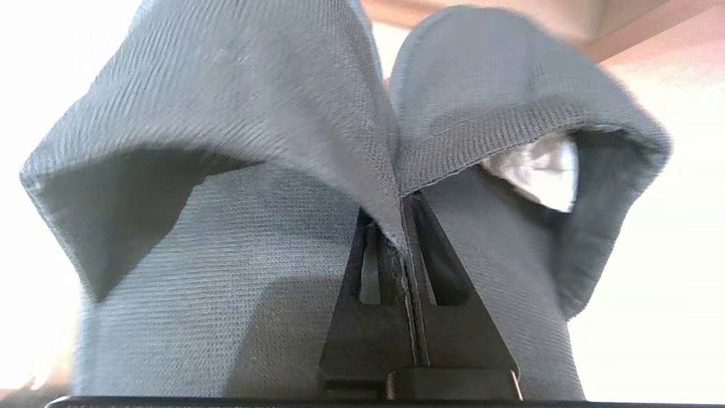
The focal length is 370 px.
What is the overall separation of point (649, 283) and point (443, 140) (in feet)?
1.653

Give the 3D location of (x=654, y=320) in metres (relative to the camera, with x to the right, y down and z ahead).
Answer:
(0.389, 0.156, 0.477)

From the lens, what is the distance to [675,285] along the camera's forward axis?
0.480 metres

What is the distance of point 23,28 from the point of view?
438 mm

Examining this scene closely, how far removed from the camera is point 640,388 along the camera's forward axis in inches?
18.84

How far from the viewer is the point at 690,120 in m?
0.479

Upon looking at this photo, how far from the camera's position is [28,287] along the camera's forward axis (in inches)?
17.97

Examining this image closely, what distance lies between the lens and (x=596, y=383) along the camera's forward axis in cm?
47.3

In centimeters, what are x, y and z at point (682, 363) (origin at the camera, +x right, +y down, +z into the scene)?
(43.0, 21.6, 48.1)

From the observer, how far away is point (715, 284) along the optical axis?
0.491 meters

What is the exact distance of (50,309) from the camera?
1.503 feet

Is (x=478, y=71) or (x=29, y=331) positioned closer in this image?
(x=478, y=71)

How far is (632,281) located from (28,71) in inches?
31.92

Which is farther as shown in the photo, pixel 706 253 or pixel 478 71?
pixel 706 253

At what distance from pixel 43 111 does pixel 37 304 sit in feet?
0.796

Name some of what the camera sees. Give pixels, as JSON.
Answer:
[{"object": "grey-blue fabric slippers", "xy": [255, 114]}]

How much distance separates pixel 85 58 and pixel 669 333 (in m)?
0.834
